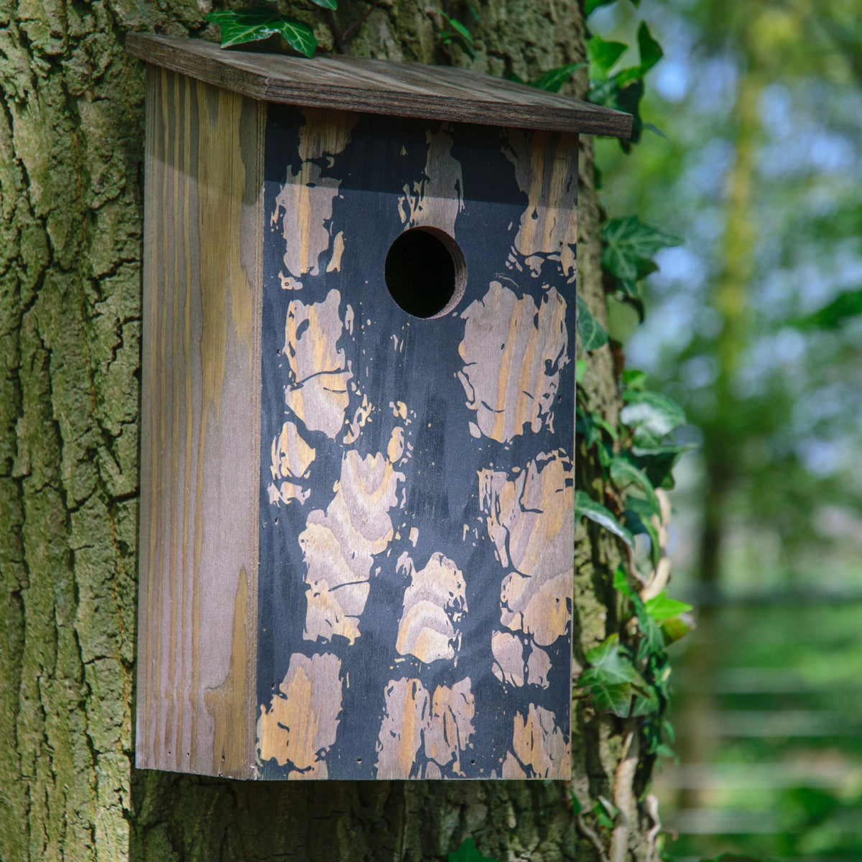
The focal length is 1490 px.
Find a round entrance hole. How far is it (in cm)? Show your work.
Position in the image: (426, 272)
Edge pixels: (415, 228), (435, 316)
Apparent size = sqrt((435 - 415)**2 + (316 - 228)**2) = 90 px
True size ~ 3.4 cm
Depth = focal length * true size / apparent size = 1490 * 3.4 / 90 = 56.3 cm
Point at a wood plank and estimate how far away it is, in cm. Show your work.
Position in the image: (198, 429)
Edge pixels: (198, 771), (203, 82)
Apparent size = sqrt((203 - 198)**2 + (771 - 82)**2) = 689 px
True size ~ 24.6 cm
Depth = focal length * true size / apparent size = 1490 * 24.6 / 689 = 53.2 cm
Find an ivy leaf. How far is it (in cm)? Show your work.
Position in the image: (263, 29)
Edge pixels: (206, 18), (316, 39)
Apparent size = sqrt((316 - 206)**2 + (39 - 18)**2) = 112 px
True size ~ 4.2 cm
Depth = focal length * true size / apparent size = 1490 * 4.2 / 112 = 55.9 cm
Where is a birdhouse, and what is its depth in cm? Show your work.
Position in the image: (355, 417)
Edge pixels: (350, 60), (360, 774)
Apparent size = sqrt((360 - 350)**2 + (774 - 60)**2) = 714 px
True size ~ 25.1 cm
Depth = focal length * true size / apparent size = 1490 * 25.1 / 714 = 52.4 cm
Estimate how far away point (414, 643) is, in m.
0.52
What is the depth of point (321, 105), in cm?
50.5
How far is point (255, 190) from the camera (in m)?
0.51
